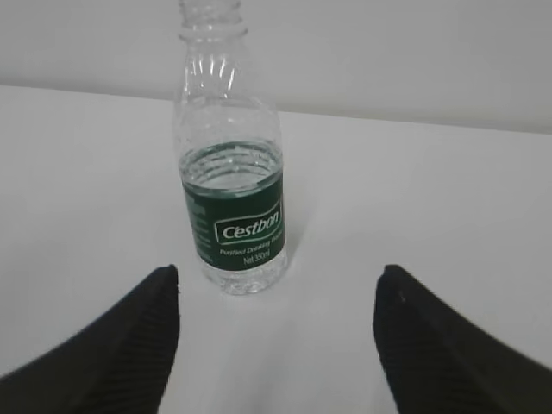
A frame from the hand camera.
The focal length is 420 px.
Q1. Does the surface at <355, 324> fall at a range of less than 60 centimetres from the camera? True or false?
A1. true

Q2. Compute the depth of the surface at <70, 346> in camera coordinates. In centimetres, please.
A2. 7.9 centimetres.

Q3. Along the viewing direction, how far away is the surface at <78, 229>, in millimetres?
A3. The depth is 330 millimetres.

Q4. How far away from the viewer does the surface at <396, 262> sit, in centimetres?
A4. Depth: 27.8 centimetres.

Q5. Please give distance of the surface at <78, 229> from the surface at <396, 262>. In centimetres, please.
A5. My estimate is 23.8 centimetres.

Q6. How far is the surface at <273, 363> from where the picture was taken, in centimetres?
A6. Approximately 22.3 centimetres.

